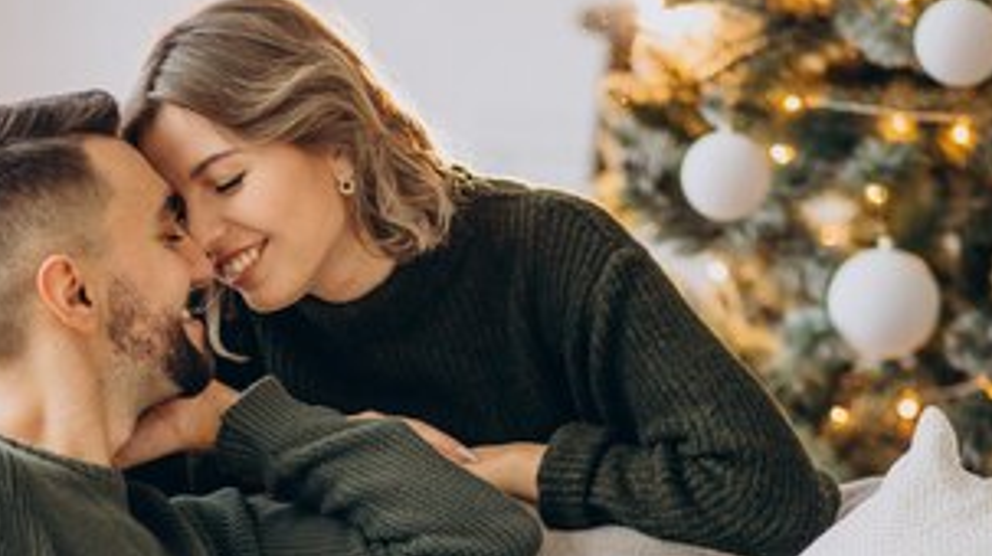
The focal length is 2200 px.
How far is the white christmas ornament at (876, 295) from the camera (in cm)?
310.0
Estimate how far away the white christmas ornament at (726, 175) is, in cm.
313.7
